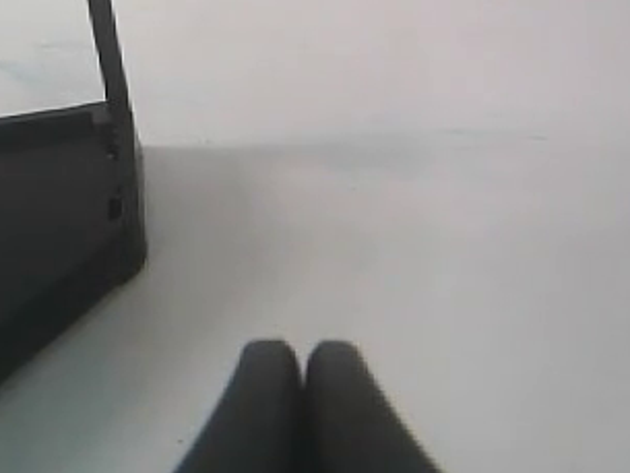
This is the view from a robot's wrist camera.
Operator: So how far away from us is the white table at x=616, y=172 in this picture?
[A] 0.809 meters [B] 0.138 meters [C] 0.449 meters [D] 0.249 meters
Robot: [C]
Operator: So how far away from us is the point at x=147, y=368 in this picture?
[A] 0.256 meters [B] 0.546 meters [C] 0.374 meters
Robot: [C]
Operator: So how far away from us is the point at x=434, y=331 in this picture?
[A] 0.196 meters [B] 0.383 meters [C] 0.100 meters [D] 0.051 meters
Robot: [B]
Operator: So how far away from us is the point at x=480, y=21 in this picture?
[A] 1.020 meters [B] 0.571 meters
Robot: [B]
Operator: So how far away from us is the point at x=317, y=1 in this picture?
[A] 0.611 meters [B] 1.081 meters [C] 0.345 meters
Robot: [A]
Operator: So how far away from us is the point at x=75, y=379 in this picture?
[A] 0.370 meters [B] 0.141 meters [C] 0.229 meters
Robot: [A]
